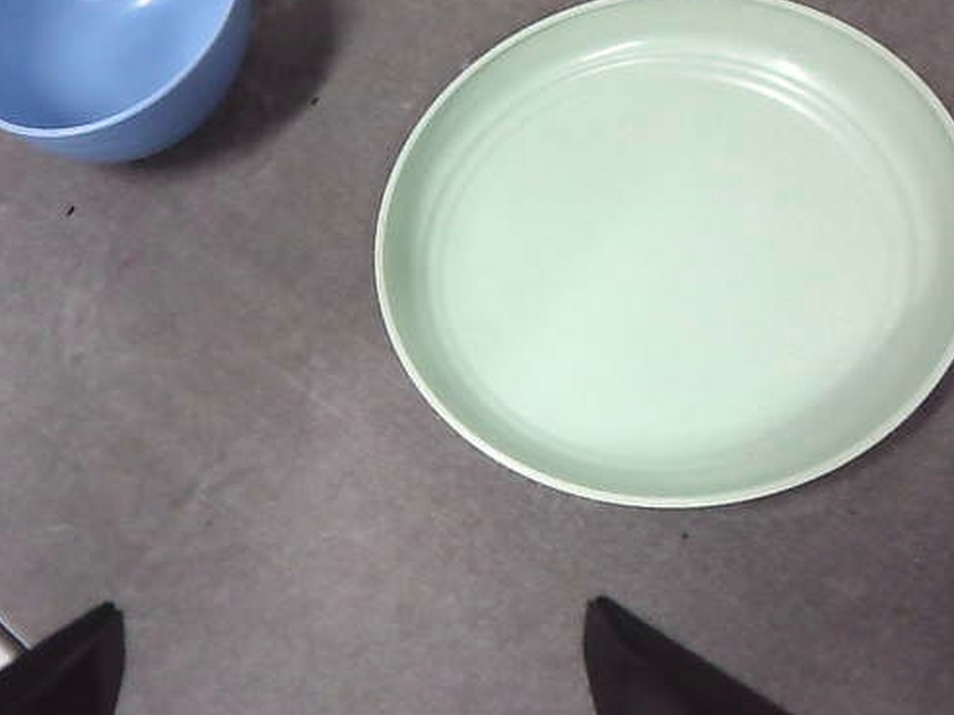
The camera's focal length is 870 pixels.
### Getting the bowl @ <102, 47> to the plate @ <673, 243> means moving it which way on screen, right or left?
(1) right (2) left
1

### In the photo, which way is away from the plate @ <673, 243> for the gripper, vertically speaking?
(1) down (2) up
1

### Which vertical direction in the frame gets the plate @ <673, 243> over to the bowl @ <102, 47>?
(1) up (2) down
1

